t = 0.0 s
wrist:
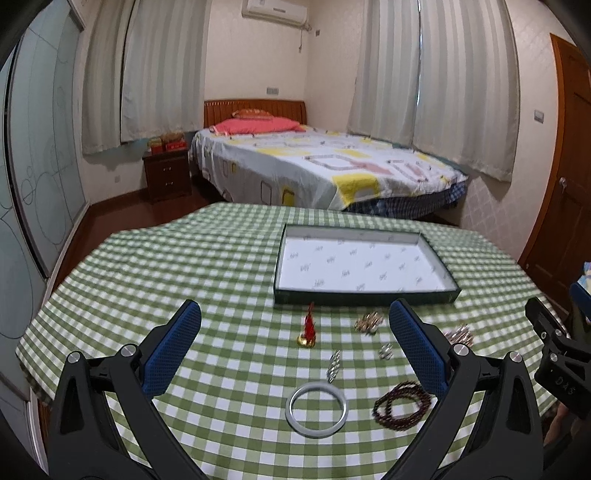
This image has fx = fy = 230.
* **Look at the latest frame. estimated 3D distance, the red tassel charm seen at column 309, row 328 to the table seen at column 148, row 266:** 33.7 cm
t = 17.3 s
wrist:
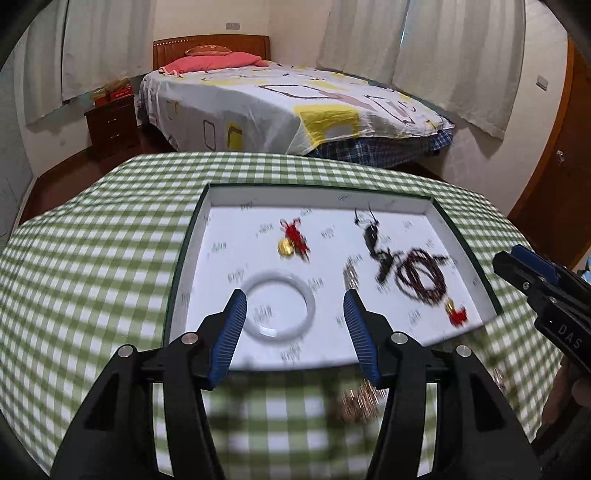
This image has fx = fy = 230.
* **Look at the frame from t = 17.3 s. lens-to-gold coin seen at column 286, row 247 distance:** 23.9 cm
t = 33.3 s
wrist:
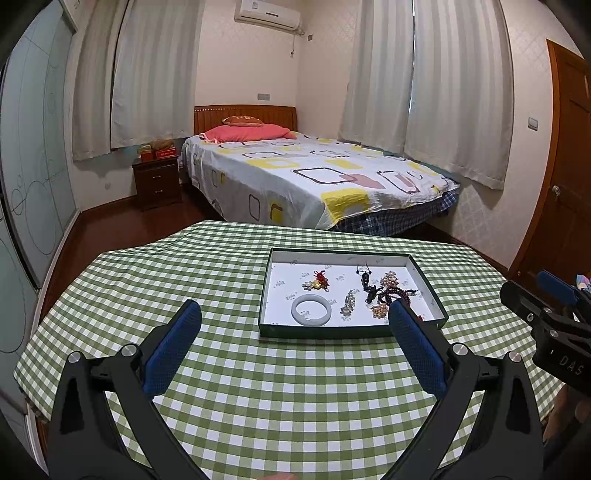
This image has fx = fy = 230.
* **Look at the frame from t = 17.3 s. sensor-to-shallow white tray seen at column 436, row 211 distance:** 29.6 cm
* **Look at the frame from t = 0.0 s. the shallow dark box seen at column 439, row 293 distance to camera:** 31.9 cm
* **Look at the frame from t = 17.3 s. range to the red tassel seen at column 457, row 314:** 19.5 cm
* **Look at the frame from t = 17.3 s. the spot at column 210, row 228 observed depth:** 25.2 cm
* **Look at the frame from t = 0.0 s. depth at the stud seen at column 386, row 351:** 26.0 cm
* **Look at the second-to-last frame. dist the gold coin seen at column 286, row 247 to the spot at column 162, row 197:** 21.1 cm
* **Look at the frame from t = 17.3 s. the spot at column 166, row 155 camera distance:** 40.6 cm
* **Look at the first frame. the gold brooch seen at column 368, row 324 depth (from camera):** 29.7 cm
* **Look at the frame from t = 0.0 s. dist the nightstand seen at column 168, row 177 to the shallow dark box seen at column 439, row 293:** 222.4 cm
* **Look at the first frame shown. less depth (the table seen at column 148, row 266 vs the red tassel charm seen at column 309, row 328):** the red tassel charm
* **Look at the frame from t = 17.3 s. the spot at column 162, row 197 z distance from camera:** 29.6 cm
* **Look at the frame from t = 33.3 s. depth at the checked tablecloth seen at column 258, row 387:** 25.2 cm
